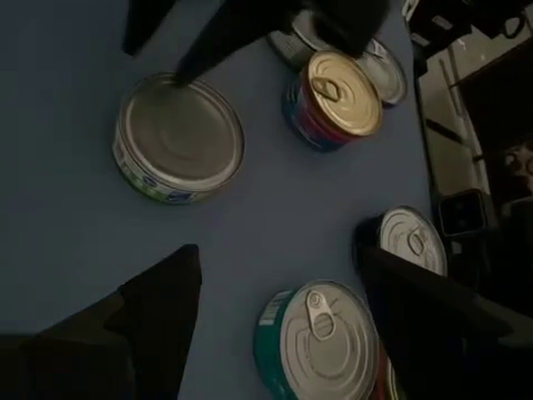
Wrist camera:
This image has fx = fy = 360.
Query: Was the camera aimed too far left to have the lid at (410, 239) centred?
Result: yes
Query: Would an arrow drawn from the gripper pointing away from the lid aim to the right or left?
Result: left
